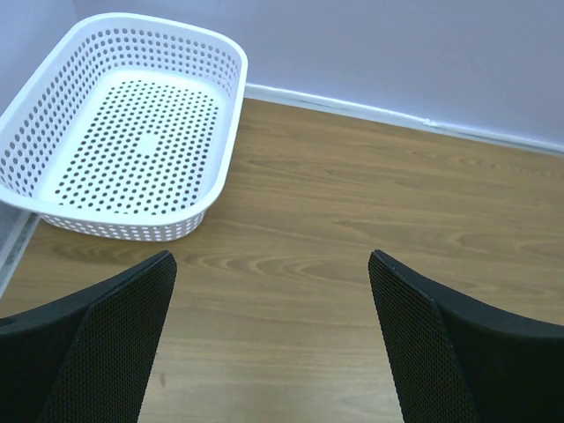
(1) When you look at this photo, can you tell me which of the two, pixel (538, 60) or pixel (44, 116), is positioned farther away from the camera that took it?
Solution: pixel (538, 60)
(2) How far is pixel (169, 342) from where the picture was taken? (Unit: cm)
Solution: about 35 centimeters
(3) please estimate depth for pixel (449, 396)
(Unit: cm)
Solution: about 8 centimeters
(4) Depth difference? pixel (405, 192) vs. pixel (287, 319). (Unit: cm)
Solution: about 15 centimeters
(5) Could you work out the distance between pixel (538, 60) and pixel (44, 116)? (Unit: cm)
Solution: about 75 centimeters
